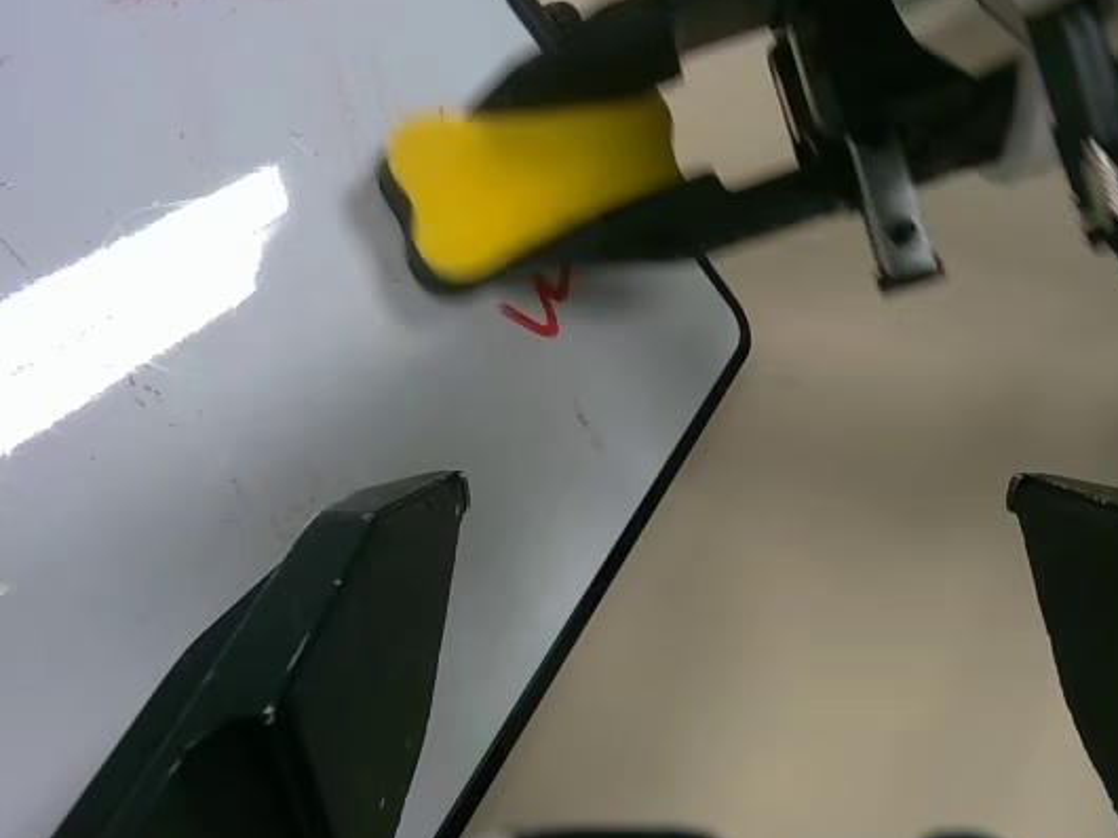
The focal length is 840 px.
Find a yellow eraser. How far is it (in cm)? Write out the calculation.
Pixel: (490, 184)
Opposite edges: (404, 221), (659, 99)
Apparent size = √((659 - 404)² + (221 - 99)²) = 283 px
Physical size ≈ 6.3 cm
Distance = focal length · physical size / apparent size = 840 · 6.3 / 283 = 18.7 cm
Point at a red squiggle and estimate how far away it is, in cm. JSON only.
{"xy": [551, 290], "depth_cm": 20.2}
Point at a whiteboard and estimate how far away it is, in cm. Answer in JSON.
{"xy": [226, 357], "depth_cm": 14.4}
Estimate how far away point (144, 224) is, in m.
0.141
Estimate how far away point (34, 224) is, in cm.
12.9
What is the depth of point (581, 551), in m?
0.187
